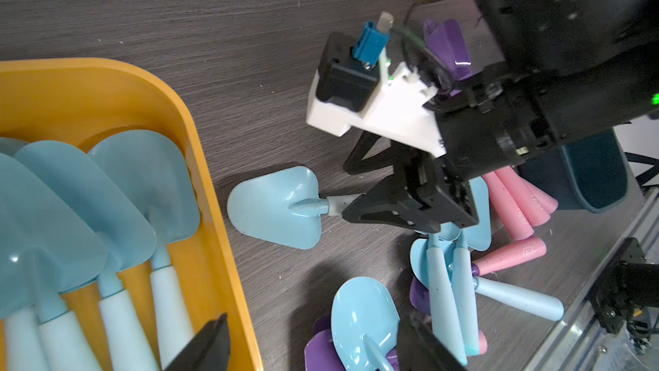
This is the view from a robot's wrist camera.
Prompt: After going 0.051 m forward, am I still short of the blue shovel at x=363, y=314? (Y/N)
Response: Y.

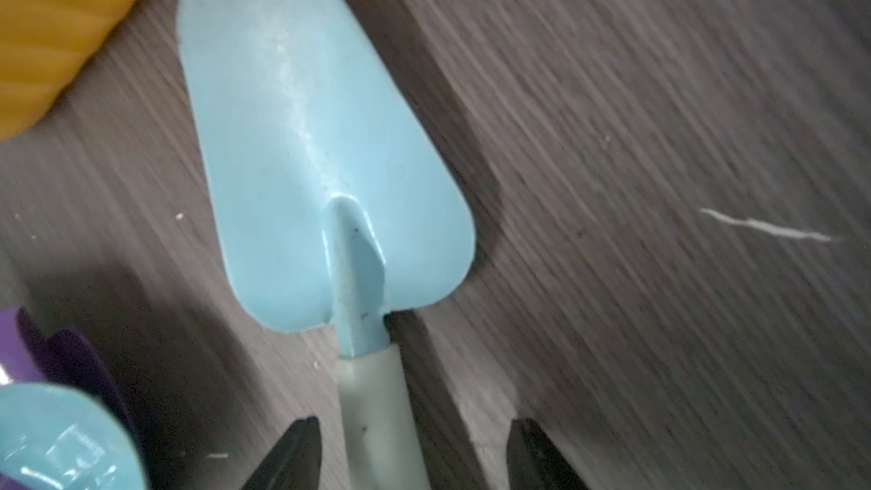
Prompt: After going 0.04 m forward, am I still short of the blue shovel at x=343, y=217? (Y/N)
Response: N.

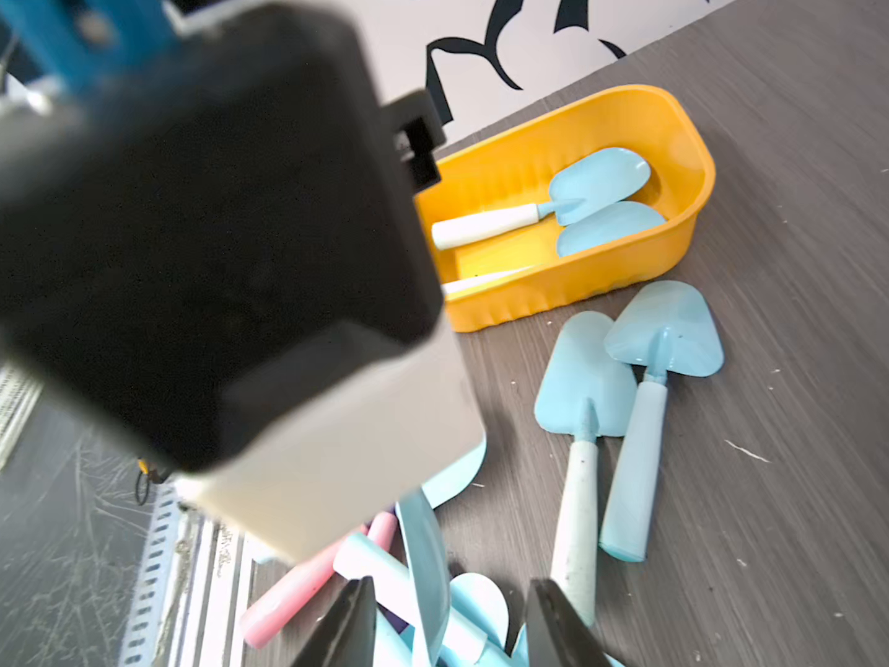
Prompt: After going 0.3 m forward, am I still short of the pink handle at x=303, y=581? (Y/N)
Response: N.

